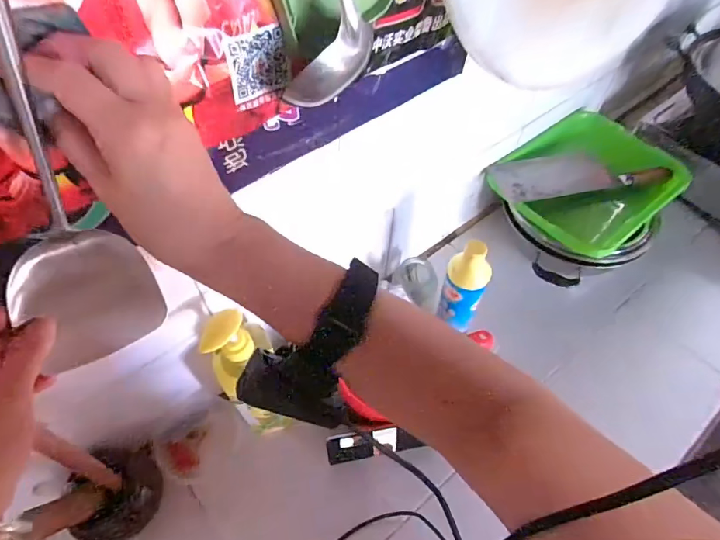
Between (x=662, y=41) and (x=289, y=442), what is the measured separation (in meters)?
0.991

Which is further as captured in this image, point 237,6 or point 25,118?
point 237,6

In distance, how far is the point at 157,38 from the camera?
11.76 inches

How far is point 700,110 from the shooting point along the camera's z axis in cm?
84.3

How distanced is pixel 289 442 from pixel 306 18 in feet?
1.716

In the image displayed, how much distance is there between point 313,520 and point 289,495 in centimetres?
4.6

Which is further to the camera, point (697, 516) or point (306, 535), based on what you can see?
point (306, 535)

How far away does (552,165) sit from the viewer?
2.643ft

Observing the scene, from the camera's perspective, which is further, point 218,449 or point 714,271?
point 714,271

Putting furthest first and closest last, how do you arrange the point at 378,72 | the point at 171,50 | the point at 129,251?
1. the point at 378,72
2. the point at 129,251
3. the point at 171,50

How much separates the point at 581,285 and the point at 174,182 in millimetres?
812

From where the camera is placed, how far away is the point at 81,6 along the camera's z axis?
0.866 ft

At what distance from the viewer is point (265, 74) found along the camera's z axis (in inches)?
14.27

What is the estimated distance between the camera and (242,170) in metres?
0.428

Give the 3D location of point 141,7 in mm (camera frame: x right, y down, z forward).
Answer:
(-136, -164, 284)

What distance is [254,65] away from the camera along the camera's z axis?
0.350 metres

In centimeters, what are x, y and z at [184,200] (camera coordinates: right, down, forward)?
(-10.0, -4.0, 26.0)

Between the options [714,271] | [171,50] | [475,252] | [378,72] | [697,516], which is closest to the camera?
[697,516]

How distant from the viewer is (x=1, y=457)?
10.05 inches

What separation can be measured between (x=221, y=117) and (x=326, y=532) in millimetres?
526

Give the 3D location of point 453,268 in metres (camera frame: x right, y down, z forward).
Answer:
(0.126, -0.002, 0.612)

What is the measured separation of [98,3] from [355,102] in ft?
0.795

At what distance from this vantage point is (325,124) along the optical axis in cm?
45.5
